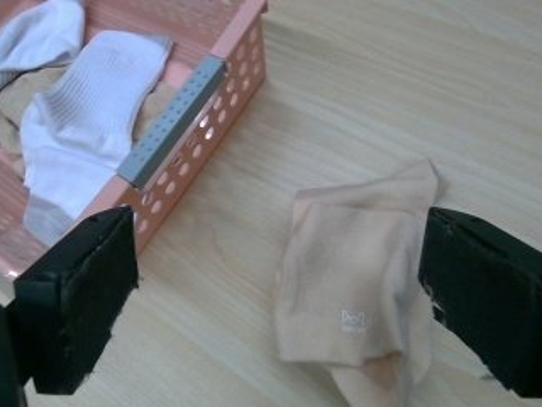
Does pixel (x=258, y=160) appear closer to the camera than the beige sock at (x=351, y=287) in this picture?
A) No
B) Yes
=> A
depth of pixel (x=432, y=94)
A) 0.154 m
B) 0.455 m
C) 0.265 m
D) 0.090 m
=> C
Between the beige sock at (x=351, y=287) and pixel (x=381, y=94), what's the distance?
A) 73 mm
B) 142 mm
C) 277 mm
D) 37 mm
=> B
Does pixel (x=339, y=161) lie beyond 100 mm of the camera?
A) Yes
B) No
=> A
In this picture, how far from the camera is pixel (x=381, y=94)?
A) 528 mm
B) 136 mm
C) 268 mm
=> C
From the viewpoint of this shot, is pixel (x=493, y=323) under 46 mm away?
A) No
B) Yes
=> A
